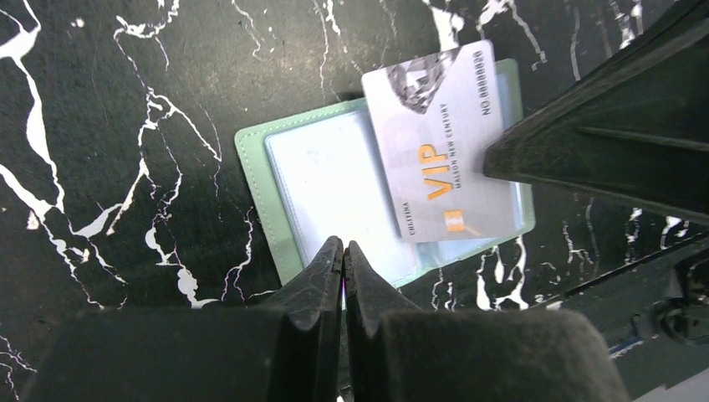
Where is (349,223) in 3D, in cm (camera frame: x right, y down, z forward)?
(0.1, 0.9, 18.2)

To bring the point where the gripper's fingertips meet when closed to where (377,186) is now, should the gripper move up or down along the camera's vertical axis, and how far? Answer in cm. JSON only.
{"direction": "up", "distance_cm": 2.7}

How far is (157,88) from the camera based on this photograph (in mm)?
155

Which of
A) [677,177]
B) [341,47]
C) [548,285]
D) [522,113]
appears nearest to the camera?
[677,177]

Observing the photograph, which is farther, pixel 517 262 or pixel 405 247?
pixel 517 262

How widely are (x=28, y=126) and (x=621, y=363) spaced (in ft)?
1.34

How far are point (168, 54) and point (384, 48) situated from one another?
0.10 m

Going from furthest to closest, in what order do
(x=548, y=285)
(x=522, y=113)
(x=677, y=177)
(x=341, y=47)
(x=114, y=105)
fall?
1. (x=548, y=285)
2. (x=522, y=113)
3. (x=341, y=47)
4. (x=114, y=105)
5. (x=677, y=177)

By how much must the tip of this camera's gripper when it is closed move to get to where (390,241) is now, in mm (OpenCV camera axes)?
(25, 2, 41)

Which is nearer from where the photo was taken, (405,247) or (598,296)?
(405,247)

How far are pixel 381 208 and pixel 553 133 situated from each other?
0.275 ft

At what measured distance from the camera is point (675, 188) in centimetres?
12.2

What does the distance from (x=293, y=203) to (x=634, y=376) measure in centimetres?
32.3

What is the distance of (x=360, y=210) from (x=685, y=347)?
0.34m

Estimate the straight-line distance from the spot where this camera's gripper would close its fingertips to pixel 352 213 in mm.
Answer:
35

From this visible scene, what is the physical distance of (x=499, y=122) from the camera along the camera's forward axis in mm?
145

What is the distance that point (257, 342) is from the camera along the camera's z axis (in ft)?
0.11

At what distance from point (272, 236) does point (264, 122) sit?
0.06 meters

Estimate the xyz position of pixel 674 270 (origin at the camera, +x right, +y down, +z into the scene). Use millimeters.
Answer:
(265, 54, 289)

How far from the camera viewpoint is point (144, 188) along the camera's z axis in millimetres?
159

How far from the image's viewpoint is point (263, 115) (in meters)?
0.17

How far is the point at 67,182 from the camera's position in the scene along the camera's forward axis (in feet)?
0.49

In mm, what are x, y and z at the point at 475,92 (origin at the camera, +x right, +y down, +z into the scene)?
(51, -44, 143)

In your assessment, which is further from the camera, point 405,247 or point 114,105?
point 405,247

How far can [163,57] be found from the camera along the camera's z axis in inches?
6.04

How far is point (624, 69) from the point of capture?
0.376 feet

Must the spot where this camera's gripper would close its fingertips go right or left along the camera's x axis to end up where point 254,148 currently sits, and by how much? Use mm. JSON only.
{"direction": "left", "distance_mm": 41}
